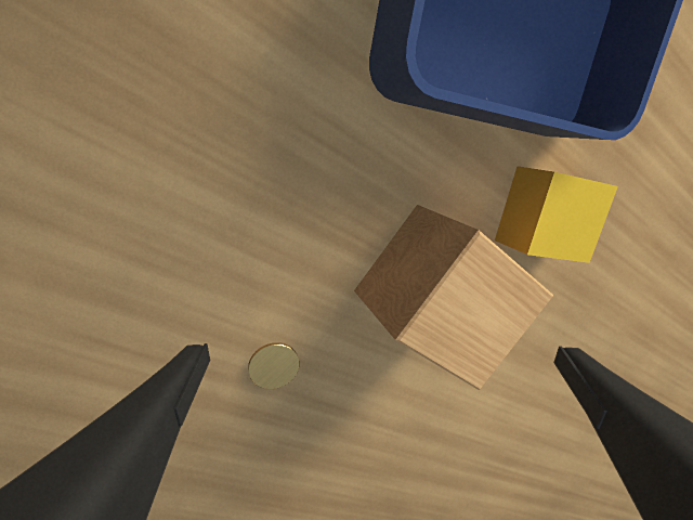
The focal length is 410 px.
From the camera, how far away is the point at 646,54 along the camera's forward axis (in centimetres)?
15.3

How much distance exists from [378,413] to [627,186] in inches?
6.63

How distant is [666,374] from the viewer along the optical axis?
267 millimetres

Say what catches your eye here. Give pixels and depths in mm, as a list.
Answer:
- cube (452, 295): 137 mm
- coin (273, 365): 175 mm
- tray (525, 61): 165 mm
- block (554, 215): 170 mm

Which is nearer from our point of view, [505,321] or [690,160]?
[505,321]

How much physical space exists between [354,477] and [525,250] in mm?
141

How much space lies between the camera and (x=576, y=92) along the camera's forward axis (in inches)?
6.96

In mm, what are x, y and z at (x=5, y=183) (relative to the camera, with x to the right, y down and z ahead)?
(-106, -24, 128)

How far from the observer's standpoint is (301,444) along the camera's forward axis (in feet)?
0.640

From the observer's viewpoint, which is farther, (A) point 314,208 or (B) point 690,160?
(B) point 690,160

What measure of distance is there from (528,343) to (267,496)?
6.06 inches

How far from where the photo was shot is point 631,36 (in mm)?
159

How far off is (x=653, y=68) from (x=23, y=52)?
0.209 metres

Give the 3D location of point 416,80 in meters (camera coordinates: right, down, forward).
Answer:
(0.021, -0.055, 0.125)

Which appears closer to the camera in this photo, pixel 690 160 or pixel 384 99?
pixel 384 99

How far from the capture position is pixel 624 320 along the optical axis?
23.8cm

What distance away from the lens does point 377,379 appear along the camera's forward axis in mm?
197

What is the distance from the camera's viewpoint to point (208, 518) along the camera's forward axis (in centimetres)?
19.2
